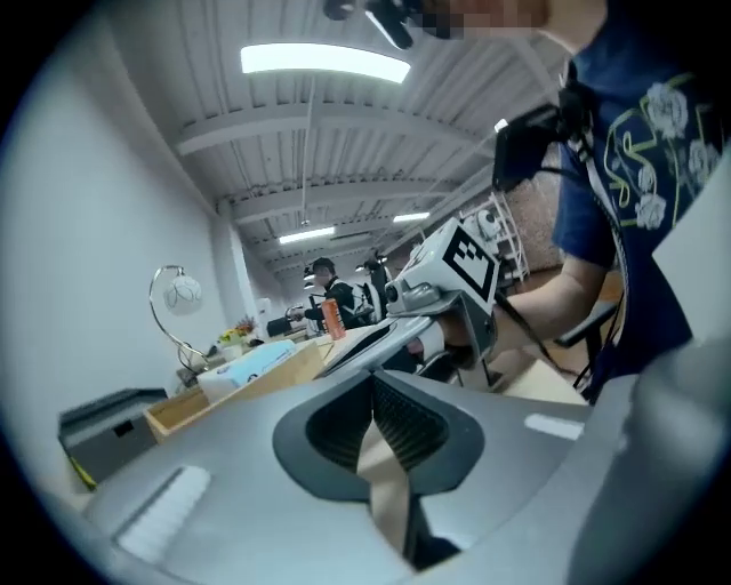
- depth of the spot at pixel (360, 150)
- Approximately 2.478 m
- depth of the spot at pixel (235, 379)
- Approximately 0.142 m
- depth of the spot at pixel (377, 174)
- Approximately 3.289 m
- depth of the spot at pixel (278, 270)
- Approximately 4.970 m
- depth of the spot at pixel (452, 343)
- Approximately 0.123 m
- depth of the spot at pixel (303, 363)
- Approximately 0.227 m
